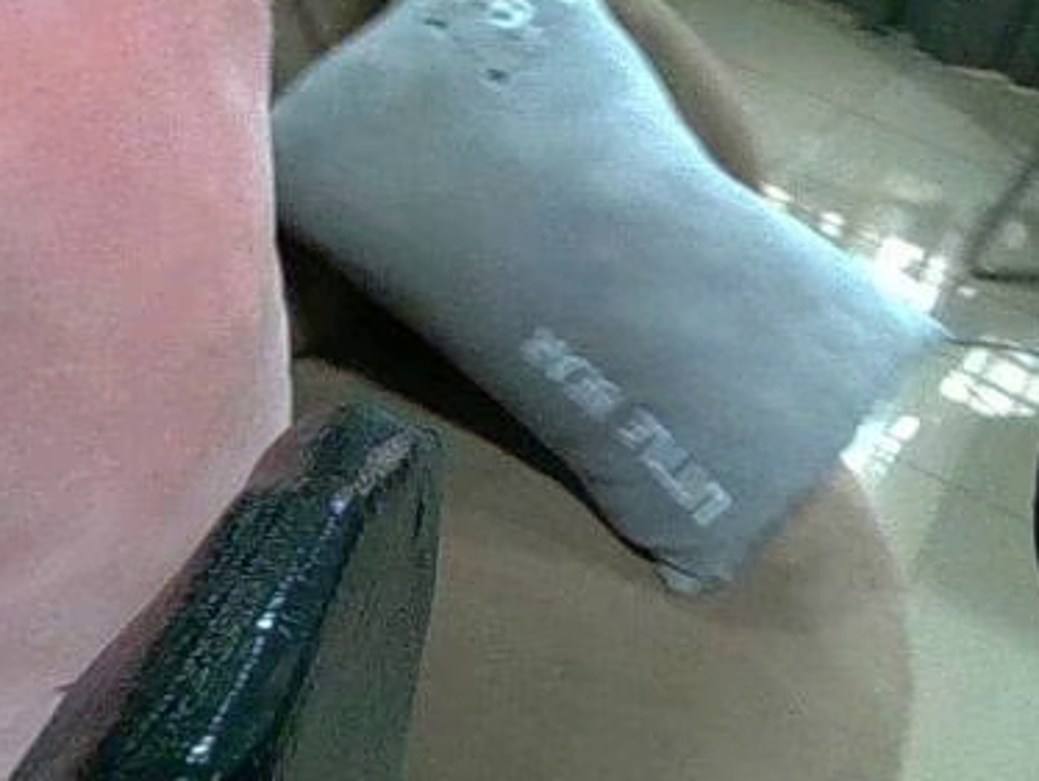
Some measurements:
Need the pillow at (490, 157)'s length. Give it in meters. I make the pillow at (490, 157) about 0.369 meters.
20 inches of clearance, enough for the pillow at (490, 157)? Yes
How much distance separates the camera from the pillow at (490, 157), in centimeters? Close to 63.8 centimeters.
